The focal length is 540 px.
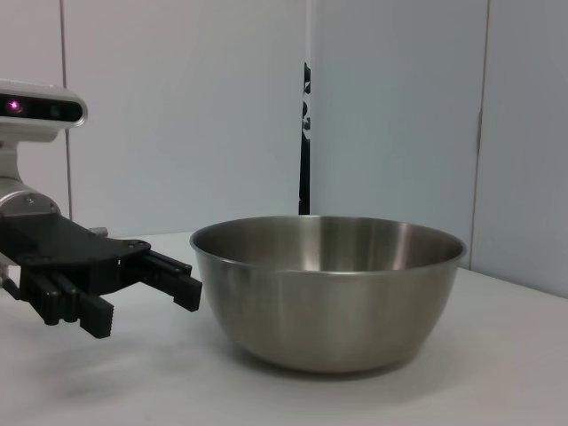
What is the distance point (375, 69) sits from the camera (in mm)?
822

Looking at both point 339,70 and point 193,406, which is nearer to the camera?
point 193,406

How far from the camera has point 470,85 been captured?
2.191 feet

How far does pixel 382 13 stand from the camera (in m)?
0.795

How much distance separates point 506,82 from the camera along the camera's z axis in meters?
0.623

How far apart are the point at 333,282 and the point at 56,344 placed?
24.8 centimetres

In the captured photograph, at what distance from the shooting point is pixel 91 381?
0.379 m

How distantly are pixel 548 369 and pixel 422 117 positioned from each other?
415mm

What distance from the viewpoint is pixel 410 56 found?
29.72 inches

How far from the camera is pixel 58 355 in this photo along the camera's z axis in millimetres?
420

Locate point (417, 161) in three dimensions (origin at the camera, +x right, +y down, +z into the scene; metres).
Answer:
(0.180, -0.074, 0.761)

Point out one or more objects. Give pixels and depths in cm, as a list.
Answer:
- bowl [328,284]: 33.6 cm

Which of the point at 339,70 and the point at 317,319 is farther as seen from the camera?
the point at 339,70

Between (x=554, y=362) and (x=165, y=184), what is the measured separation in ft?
2.046

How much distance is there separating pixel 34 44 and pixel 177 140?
0.237 metres

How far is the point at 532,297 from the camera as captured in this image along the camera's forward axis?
598 millimetres

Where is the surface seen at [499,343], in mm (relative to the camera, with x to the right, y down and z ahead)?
(180, 111, 466)

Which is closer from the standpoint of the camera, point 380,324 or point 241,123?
point 380,324
